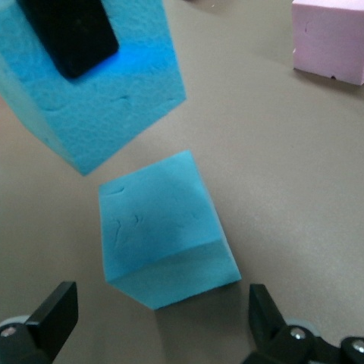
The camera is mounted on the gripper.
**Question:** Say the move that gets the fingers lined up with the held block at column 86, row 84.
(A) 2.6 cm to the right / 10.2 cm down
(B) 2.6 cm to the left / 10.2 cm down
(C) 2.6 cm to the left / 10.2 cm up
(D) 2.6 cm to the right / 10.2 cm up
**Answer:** (C)

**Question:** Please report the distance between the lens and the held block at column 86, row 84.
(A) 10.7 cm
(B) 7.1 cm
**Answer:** (A)

